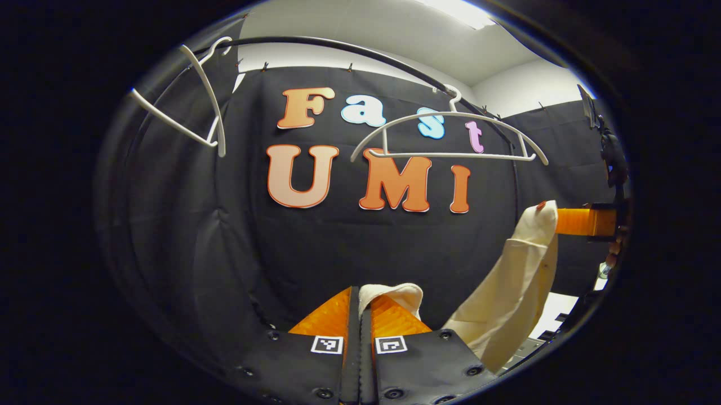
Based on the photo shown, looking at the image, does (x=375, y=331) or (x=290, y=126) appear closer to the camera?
(x=375, y=331)

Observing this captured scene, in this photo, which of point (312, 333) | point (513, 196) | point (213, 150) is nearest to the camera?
point (312, 333)

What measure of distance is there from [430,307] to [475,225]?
1.833 feet

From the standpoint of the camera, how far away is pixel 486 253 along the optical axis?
0.80 metres

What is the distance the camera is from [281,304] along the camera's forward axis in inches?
28.78

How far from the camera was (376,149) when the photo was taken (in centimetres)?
81.8

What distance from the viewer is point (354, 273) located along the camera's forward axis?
0.75 meters

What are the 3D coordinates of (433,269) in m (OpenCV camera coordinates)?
(0.365, 0.370, 0.788)

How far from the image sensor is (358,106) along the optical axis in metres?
0.84

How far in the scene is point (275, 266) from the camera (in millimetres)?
735

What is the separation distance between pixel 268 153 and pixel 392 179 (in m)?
0.60

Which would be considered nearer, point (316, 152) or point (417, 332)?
point (417, 332)

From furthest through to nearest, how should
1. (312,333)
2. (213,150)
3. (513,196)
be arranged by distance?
(513,196) → (213,150) → (312,333)

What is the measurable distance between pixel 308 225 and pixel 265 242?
0.785ft

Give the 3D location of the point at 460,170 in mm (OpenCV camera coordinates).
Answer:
(529, -198, 829)

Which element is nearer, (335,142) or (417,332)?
(417,332)

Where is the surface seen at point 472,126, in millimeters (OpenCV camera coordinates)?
(737, -575, 903)

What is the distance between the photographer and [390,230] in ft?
2.58

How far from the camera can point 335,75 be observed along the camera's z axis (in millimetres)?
839

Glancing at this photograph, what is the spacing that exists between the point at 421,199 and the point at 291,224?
1.985 ft

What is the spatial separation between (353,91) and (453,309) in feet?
4.97

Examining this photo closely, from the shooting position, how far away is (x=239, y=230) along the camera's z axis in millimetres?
698

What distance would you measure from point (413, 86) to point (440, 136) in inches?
18.68
